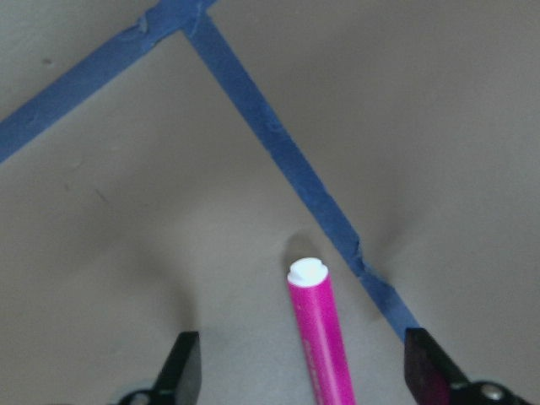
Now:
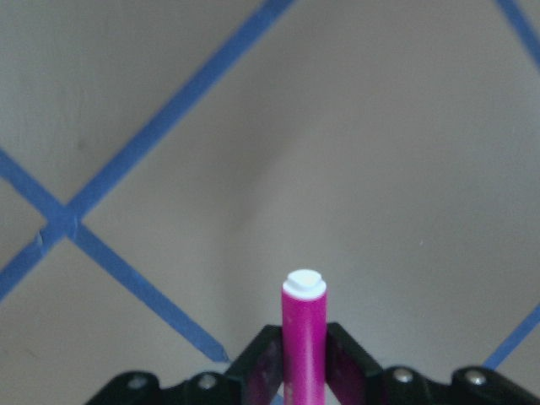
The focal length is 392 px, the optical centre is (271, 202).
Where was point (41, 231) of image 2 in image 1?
[148, 13]
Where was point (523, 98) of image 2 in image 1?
out of view
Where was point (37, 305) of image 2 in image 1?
[123, 126]
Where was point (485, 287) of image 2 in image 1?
out of view
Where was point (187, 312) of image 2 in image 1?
[322, 179]
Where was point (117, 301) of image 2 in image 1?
[233, 143]
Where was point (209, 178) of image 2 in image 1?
out of view
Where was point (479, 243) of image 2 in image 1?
out of view
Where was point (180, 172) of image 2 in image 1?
out of view
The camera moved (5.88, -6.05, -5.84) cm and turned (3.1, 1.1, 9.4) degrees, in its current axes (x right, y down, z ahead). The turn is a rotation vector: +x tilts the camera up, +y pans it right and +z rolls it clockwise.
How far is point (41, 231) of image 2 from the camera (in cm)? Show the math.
Match in image 1: (148, 13)
Lens distortion: small
With the camera's turn undone = (148, 13) rotated by (-3.1, -1.1, -9.4) degrees = (115, 60)
Parallax in y = 60 - 231 = -171 px
Pixels from centre = 60 - 202 = -142 px
Depth = (focal length · move down - pixels from centre · move ahead) / parallax = (392 · (-6.05) - (-142) · (-5.84)) / (-171) = (-2371.6 - 829.28) / (-171) = -3200.88 / (-171) = 18.7 cm
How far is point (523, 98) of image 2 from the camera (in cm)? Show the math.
Match in image 1: out of view, so can't triangulate
Depth ≈ 21.7 cm
